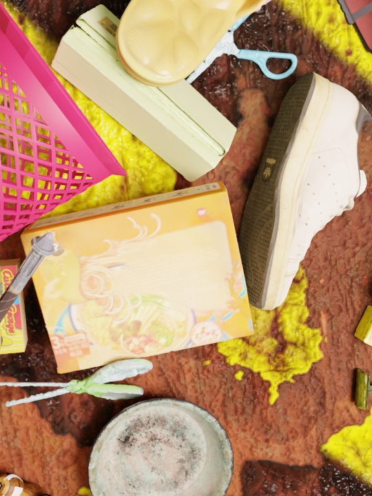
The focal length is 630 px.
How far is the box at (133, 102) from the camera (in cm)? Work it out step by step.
Endpoints: (67, 31), (222, 159)
True span ≈ 19.5 cm
Span in the image = √((222 - 67)² + (159 - 31)²) = 201 px
Depth = focal length · true span / span in the image = 630 · 19.5 / 201 = 61.1 cm
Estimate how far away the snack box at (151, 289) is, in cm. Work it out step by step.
Endpoints: (37, 298), (240, 254)
True span ≈ 20.5 cm
Span in the image = √((240 - 37)² + (298 - 254)²) = 208 px
Depth = focal length · true span / span in the image = 630 · 20.5 / 208 = 62.1 cm
